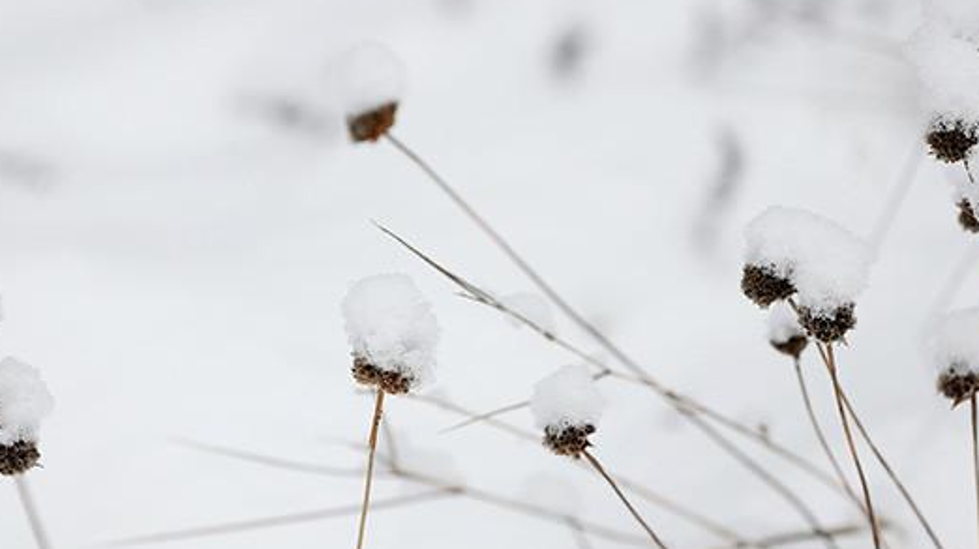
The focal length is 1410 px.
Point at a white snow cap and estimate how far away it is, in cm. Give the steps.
Location: (809, 255)
Opposite edges: (751, 222), (863, 287)
Apparent span = √((863 − 751)² + (287 − 222)²) = 129 px
True span ≈ 2.8 cm
Depth = focal length × true span / apparent span = 1410 × 2.8 / 129 = 30.6 cm
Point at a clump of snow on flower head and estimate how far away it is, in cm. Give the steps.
Location: (391, 332)
Opposite edges: (374, 276), (406, 390)
Apparent span = √((406 − 374)² + (390 − 276)²) = 118 px
True span ≈ 2.7 cm
Depth = focal length × true span / apparent span = 1410 × 2.7 / 118 = 32.3 cm
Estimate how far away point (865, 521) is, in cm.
45.3
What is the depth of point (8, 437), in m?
0.326
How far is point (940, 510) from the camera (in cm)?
45.3
